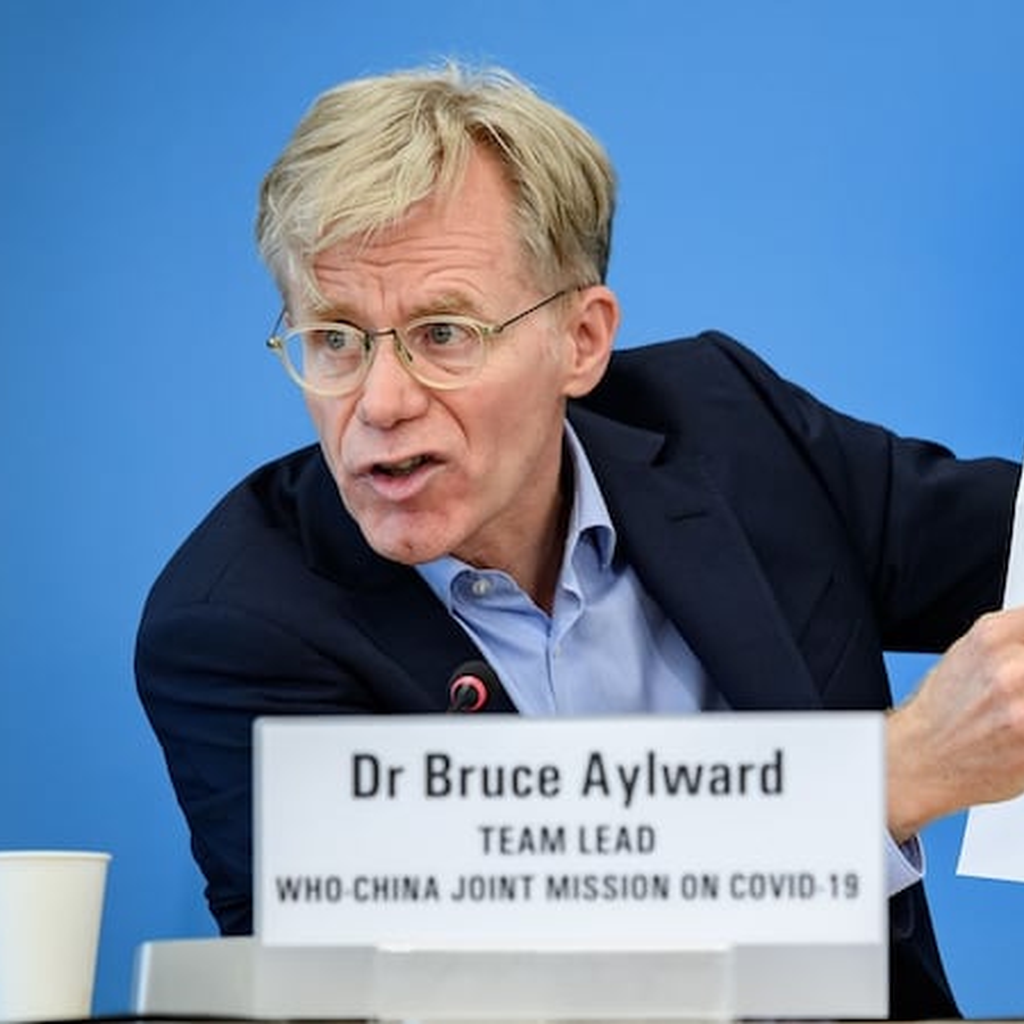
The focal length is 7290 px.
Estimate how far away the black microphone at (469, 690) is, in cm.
402.9
